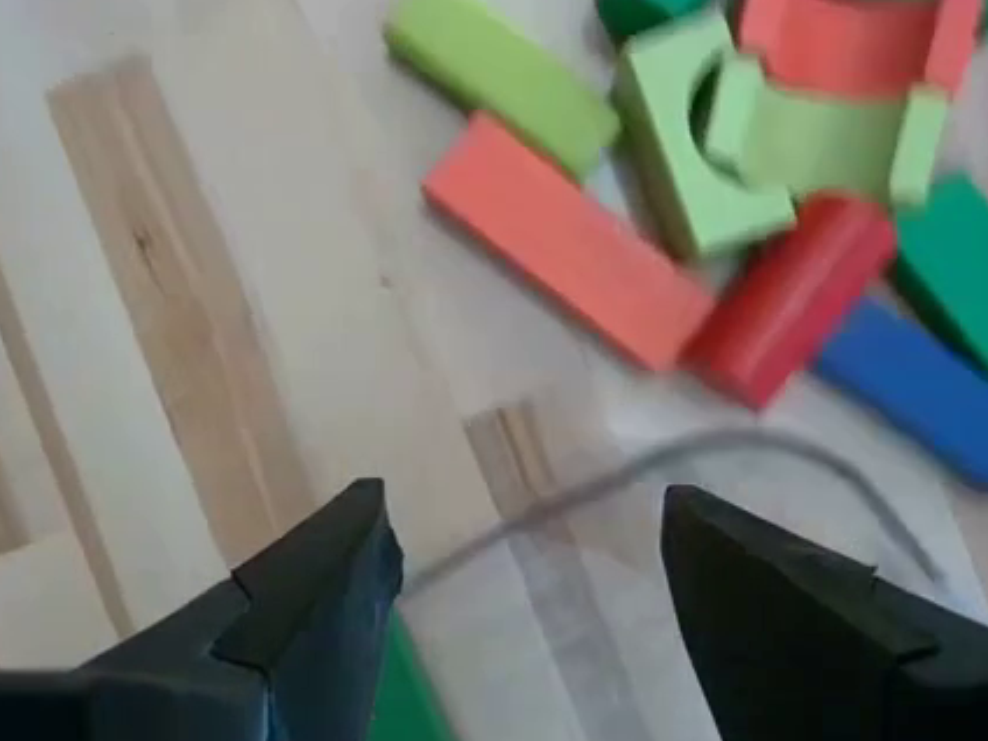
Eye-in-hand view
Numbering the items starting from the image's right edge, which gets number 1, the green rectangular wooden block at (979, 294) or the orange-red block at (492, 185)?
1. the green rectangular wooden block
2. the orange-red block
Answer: 1. the green rectangular wooden block
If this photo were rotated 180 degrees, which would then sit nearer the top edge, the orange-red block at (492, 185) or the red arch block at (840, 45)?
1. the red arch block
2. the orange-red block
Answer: 2. the orange-red block
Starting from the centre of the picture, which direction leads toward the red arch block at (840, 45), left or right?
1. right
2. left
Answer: 1. right
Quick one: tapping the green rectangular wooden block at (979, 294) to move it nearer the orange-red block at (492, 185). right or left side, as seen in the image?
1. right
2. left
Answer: 1. right
